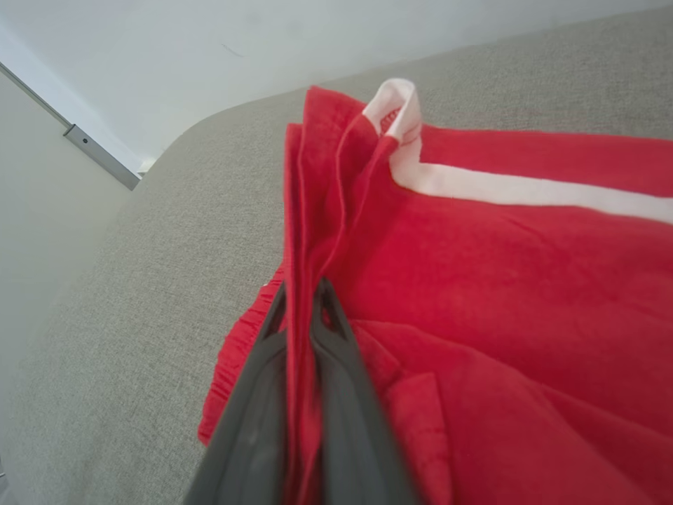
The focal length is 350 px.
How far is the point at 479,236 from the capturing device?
16.6 cm

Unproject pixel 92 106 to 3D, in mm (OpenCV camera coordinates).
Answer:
(-535, -321, 714)

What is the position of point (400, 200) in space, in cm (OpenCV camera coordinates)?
(3.4, -2.8, 18.6)

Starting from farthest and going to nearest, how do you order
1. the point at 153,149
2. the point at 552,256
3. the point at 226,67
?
the point at 153,149, the point at 226,67, the point at 552,256

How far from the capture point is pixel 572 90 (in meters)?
0.203

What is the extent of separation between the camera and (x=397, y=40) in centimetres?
38.6

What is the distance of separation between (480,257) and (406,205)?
0.150ft

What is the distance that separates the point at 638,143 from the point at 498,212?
0.069 meters

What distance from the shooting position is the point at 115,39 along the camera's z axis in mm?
540

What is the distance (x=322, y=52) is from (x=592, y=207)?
38.5 centimetres

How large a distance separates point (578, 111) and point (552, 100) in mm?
18

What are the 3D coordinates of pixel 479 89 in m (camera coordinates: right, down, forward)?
(0.097, -0.111, 0.237)

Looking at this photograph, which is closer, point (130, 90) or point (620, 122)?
point (620, 122)

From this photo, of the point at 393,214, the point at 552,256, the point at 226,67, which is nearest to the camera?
the point at 552,256

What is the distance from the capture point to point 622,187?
0.150m

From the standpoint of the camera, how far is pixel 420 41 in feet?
1.244

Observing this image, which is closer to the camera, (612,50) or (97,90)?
(612,50)

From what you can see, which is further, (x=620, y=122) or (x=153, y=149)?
(x=153, y=149)

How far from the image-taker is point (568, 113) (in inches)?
7.53

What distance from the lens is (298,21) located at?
409 mm

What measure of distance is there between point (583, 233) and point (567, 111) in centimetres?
8.9

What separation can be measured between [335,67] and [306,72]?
0.044m

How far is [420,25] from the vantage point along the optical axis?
0.366 meters
